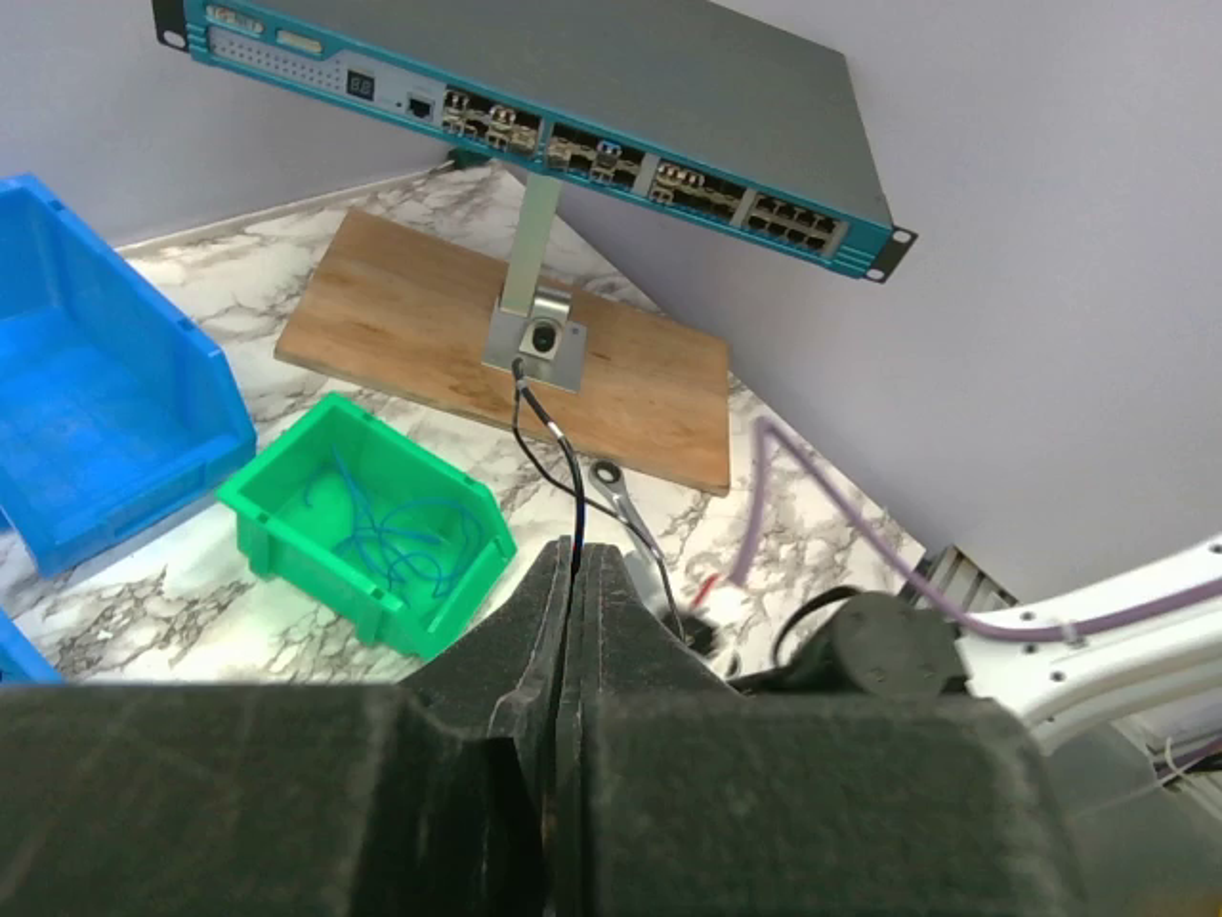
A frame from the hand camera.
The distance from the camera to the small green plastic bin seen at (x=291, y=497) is 56.9 centimeters.
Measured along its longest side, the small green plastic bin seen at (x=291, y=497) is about 18.4 centimeters.
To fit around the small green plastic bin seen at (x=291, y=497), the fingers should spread 12.8 centimeters.
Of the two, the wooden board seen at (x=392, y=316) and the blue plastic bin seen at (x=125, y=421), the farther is the wooden board.
